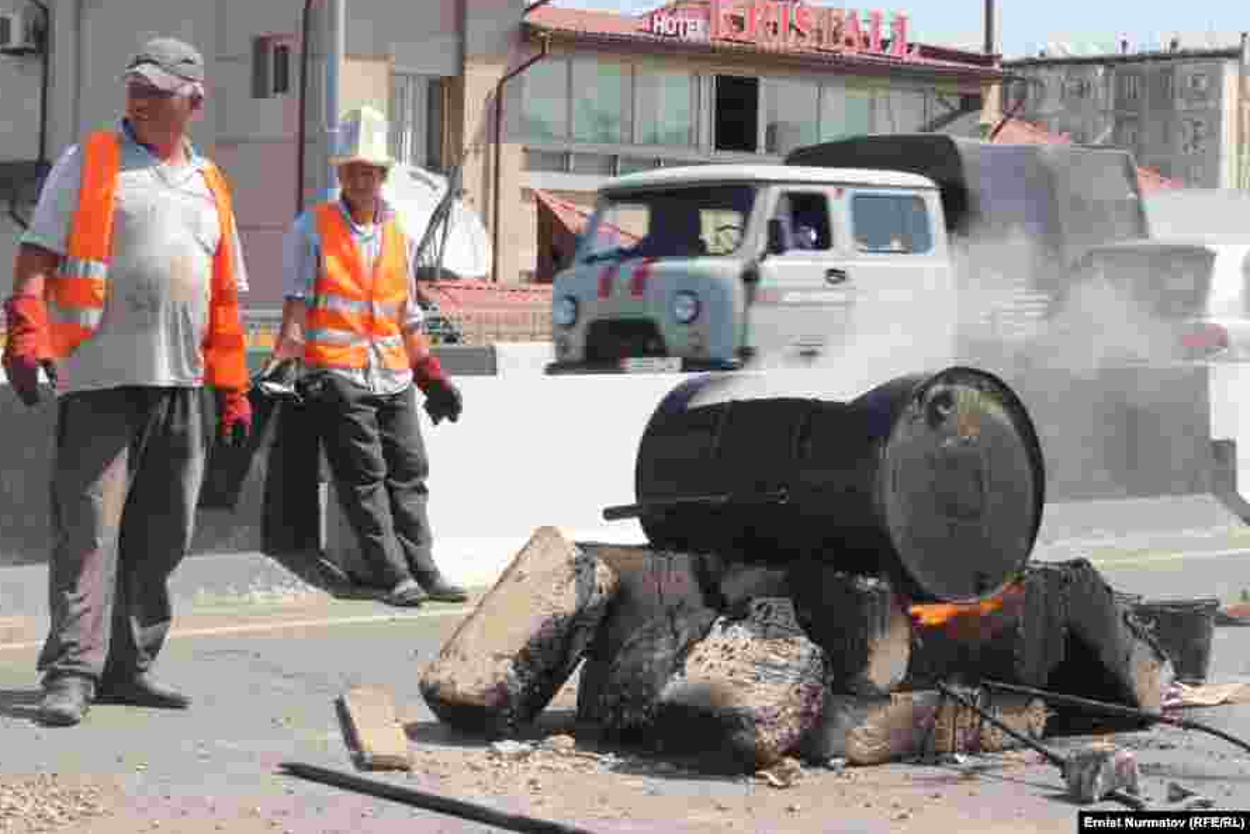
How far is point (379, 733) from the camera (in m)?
7.686
